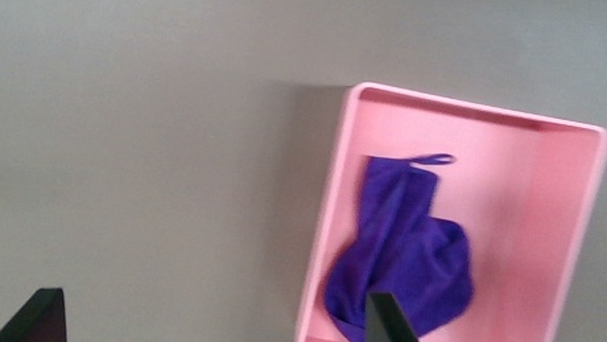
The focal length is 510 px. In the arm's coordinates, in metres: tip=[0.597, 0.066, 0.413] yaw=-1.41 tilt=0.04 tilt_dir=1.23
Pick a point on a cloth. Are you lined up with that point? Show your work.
Cloth: at (400, 254)
Spot straight below the gripper: (256, 135)
Error right in the picture ≈ 0.160 m
Error up in the picture ≈ -0.133 m
Picture right, in the arm's axes = (cos(yaw), sin(yaw)) = (cos(-1.41), sin(-1.41)) = (0.160, -0.987)
Picture up, in the arm's axes = (-sin(yaw), cos(yaw)) = (0.987, 0.160)
Move = error right × picture right + error up × picture up = 0.160 × (0.160, -0.987) + (-0.133) × (0.987, 0.160) = (-0.106, -0.179) m
Goal = tip + move = (0.597, 0.066) + (-0.106, -0.179) = (0.491, -0.113) m
Distance to move = √((-0.106)² + (-0.179)²) = 0.208 m
Lined up (within 0.02 m)? 0.208 ≥ 0.02, so no
